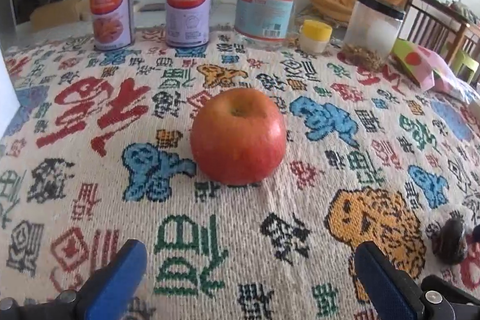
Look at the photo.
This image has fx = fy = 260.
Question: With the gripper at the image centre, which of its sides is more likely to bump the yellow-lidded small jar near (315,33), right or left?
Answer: right

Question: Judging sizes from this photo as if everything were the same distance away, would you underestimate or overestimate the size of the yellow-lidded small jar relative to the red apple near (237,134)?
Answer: underestimate

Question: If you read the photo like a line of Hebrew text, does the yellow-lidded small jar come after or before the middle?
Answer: before

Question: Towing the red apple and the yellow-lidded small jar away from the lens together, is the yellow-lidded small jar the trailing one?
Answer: no

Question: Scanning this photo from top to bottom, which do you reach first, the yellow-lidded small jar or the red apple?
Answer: the yellow-lidded small jar

